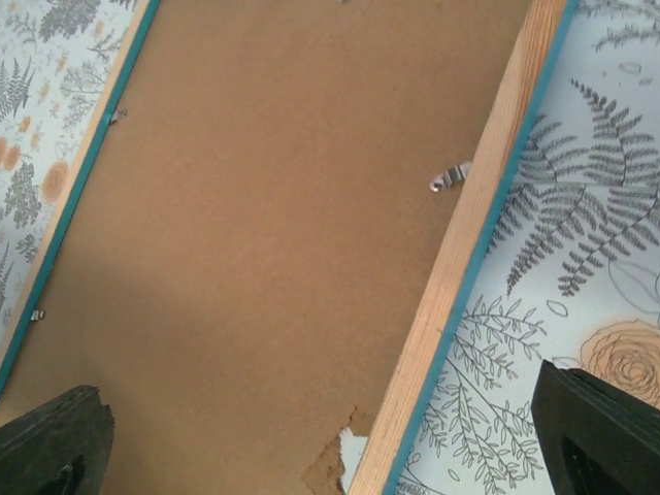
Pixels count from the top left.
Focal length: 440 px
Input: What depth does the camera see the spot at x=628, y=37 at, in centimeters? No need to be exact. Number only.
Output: 20
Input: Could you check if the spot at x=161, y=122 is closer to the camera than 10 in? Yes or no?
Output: No.
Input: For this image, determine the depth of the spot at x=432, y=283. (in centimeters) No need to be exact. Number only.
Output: 20
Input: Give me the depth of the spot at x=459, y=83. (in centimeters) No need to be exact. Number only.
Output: 23
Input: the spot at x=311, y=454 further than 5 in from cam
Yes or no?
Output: Yes.
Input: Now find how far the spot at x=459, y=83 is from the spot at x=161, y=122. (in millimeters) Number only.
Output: 222
